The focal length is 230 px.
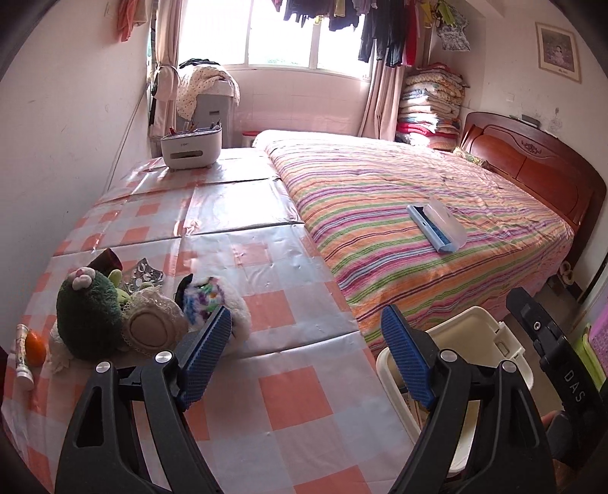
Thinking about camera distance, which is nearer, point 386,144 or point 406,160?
point 406,160

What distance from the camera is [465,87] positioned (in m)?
1.737

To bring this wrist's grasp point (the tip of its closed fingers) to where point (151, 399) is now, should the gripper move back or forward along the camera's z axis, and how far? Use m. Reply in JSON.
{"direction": "back", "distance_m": 0.081}

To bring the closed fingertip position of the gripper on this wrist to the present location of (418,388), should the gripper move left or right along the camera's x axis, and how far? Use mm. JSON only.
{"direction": "right", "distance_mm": 43}

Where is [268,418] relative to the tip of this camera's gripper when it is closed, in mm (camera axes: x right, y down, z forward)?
(-32, 114, 35)

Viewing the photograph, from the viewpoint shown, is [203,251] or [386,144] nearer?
[203,251]

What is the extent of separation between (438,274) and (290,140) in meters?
1.013

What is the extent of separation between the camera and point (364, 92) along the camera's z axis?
2360mm

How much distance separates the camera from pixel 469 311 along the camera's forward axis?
271mm

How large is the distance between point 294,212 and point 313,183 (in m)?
0.190

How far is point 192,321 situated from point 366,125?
2.938m

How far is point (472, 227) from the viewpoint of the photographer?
494 mm

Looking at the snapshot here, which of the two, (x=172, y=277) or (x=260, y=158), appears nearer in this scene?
(x=172, y=277)

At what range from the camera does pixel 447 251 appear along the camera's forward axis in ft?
1.289

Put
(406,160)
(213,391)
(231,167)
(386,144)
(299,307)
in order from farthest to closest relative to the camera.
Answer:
(386,144) > (406,160) > (231,167) > (299,307) > (213,391)

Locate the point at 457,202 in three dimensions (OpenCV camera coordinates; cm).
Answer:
(49.5, -15.4, 63.3)

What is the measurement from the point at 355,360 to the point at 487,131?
2.606 meters

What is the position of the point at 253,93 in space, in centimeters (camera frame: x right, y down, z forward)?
(-56.2, -171.1, 209.8)

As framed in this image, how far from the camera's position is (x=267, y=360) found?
215 mm

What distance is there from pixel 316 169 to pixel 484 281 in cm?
58.1

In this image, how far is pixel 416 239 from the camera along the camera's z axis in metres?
0.416

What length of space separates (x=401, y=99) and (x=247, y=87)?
1814 mm

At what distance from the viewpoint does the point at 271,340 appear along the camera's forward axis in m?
0.235

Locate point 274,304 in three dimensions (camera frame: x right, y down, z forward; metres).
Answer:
(-0.037, 0.066, 0.276)

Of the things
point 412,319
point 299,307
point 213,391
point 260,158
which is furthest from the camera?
point 260,158

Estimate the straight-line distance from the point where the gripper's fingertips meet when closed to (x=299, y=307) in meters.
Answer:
0.150

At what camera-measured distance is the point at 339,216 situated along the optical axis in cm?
47.5
